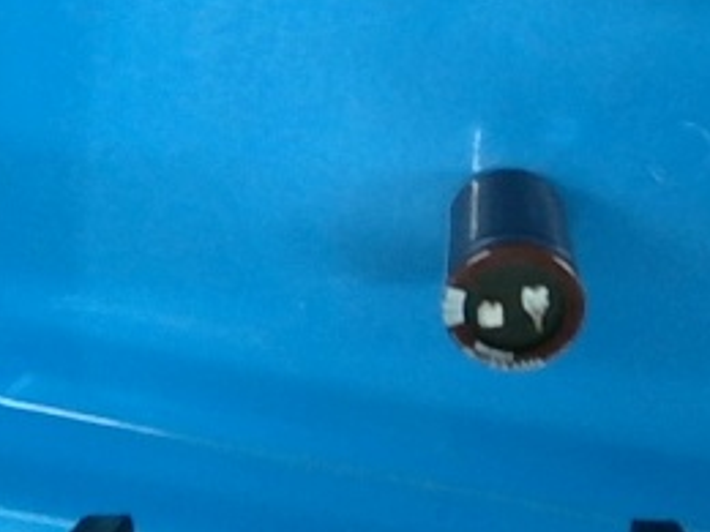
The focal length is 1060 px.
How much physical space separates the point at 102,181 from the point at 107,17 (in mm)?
42

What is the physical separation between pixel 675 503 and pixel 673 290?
2.61 inches

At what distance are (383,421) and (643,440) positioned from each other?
0.071 meters

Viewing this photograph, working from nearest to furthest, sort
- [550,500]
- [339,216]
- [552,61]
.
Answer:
[552,61] → [339,216] → [550,500]

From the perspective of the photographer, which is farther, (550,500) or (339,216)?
(550,500)

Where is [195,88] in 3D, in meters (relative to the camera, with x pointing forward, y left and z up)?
(0.257, 0.038, 0.043)

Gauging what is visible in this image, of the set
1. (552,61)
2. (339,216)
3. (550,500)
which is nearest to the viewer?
(552,61)

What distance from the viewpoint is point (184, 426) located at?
0.979ft

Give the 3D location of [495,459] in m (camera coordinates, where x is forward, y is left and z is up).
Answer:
(0.293, -0.039, -0.053)

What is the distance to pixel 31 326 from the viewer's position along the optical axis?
29.0 cm

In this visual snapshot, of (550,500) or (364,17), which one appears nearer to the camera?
(364,17)

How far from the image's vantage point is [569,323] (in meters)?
0.222

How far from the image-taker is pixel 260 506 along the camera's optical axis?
0.289 m

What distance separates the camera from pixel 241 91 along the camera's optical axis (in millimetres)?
256

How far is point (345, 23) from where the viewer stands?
247mm

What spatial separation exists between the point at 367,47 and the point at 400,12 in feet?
0.038

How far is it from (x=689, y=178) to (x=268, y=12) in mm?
109

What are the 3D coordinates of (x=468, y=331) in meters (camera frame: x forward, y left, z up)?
(0.224, -0.024, -0.014)

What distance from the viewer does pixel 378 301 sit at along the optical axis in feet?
0.907

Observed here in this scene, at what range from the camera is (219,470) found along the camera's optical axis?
29.5cm

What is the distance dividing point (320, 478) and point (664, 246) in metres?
0.113

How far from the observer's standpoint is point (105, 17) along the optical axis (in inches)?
9.94

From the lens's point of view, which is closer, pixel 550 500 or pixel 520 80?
pixel 520 80
